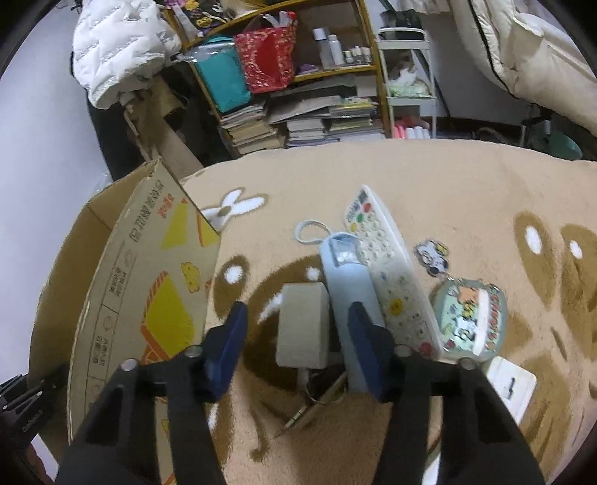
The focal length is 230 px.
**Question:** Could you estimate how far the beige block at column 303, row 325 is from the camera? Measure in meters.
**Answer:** 0.120

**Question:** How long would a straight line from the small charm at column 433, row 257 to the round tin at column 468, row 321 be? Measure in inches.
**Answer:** 2.5

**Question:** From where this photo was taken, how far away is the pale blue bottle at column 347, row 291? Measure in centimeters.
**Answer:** 14.4

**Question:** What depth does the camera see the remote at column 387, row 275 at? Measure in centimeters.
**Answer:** 14.4

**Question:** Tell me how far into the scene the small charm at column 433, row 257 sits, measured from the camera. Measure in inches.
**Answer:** 6.3

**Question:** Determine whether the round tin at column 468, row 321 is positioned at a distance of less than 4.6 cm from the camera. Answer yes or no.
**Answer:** No

